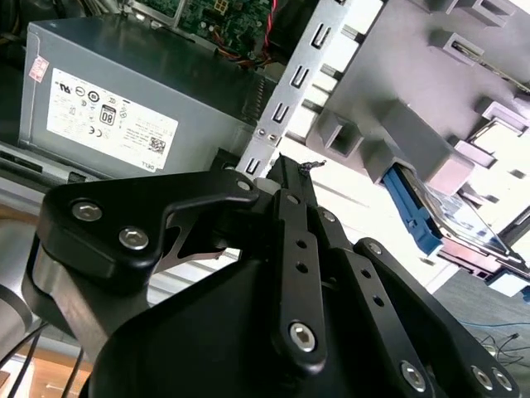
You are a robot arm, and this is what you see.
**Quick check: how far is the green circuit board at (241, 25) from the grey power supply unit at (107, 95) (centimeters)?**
15.8

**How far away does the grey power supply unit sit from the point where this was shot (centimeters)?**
19.7

